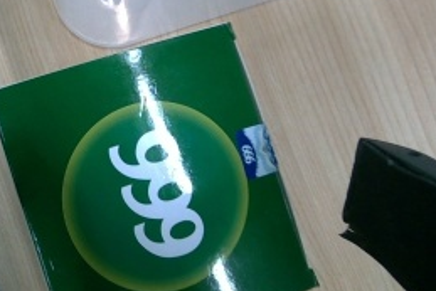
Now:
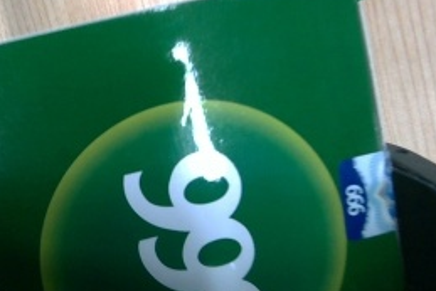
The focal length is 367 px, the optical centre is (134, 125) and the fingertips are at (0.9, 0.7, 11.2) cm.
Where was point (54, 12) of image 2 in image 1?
[48, 65]
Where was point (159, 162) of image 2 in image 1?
[129, 138]
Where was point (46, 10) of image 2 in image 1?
[42, 65]
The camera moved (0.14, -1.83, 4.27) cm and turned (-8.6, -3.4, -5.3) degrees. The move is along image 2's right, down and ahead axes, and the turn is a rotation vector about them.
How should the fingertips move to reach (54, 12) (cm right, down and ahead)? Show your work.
Match in image 1: (48, 65)
Lens distortion: small
Corrected for the turn = (48, 65) rotated by (8.6, 3.4, 5.3) degrees = (76, 1)
Disparity in x = 76 − 54 = 22 px
Pixels from centre = 76 − 134 = -58 px
Depth = (focal length × move right − pixels from centre × move ahead) / disparity = (367 × 0.14 − (-58) × 4.27) / 22 = (51.38 − (-247.66)) / 22 = 299.04 / 22 = 13.6 cm
Right of the camera = (x − centre x) × depth / focal length = (54 − 134) × 13.6 / 367 = -3.0 cm
Down from the camera = (y − centre y) × depth / focal length = (12 − 125) × 13.6 / 367 = -4.2 cm
From the fingertips = (right, down, depth) − fingertips = (-3.0, -4.2, 13.6) − (0.9, 0.7, 11.2) = (-3.9, -4.9, 2.4) cm
Would closing now pinch that exact spot? no
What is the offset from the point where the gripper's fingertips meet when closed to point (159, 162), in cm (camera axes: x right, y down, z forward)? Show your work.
Match in image 1: (129, 138)
Lens distortion: small
Corrected for the turn = (129, 138) rotated by (8.6, 3.4, 5.3) degrees = (152, 83)
Disparity in y = 83 − 162 = -79 px
Pixels from centre = 83 − 125 = -42 px
Depth = (focal length × move down − pixels from centre × move ahead) / disparity = (367 × (-1.83) − (-42) × 4.27) / (-79) = (-671.61 − (-179.34)) / (-79) = -492.27 / (-79) = 6.2 cm
Right of the camera = (x − centre x) × depth / focal length = (159 − 134) × 6.2 / 367 = 0.4 cm
Down from the camera = (y − centre y) × depth / focal length = (162 − 125) × 6.2 / 367 = 0.6 cm
From the fingertips = (right, down, depth) − fingertips = (0.4, 0.6, 6.2) − (0.9, 0.7, 11.2) = (-0.5, -0.1, -5.0) cm
Would closing now pinch that exact spot? maybe
